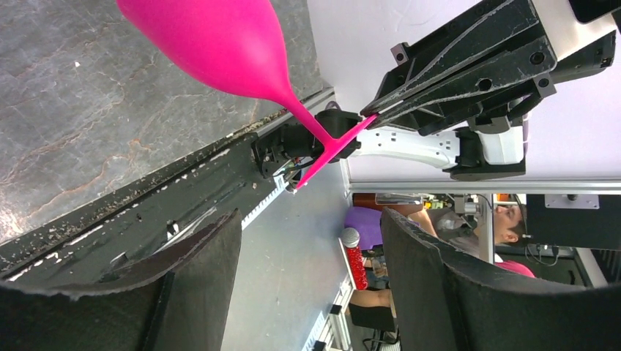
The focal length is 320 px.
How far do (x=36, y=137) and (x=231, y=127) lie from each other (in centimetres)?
25.0

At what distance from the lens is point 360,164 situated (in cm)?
92.7

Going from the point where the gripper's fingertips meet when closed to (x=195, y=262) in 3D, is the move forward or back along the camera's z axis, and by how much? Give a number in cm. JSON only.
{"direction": "back", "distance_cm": 5.9}

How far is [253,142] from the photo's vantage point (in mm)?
532

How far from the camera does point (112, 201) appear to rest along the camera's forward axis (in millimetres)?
324

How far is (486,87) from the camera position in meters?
0.208

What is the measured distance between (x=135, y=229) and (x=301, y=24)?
558 mm

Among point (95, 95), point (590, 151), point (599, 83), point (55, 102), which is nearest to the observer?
point (55, 102)

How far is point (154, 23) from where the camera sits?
0.622 ft

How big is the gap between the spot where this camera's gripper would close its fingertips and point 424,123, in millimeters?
151

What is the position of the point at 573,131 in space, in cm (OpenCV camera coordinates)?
(57.0, -10.2, 69.6)

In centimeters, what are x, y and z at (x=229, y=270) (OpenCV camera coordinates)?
(-3.4, 3.7, 12.5)

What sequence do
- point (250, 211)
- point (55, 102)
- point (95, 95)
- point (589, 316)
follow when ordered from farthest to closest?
point (250, 211), point (95, 95), point (55, 102), point (589, 316)

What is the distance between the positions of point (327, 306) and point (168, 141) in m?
0.591

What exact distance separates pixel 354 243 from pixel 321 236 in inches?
5.24

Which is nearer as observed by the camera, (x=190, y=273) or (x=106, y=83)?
(x=190, y=273)

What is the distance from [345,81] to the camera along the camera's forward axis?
0.836m

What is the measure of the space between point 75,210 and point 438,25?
740 mm

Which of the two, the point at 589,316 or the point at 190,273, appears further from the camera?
the point at 190,273

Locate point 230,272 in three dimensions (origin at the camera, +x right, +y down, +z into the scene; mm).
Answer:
(-34, 38, 127)

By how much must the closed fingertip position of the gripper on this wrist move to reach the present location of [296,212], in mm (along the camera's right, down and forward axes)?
(-37, 56, 516)

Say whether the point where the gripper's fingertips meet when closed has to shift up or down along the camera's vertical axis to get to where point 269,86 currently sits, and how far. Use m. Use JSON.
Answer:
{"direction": "up", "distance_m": 0.077}

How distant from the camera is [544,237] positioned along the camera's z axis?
2.906 ft

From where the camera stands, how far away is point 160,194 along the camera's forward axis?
373 mm

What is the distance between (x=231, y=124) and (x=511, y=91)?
14.91 inches

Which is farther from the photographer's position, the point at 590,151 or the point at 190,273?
the point at 590,151

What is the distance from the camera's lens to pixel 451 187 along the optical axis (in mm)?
851
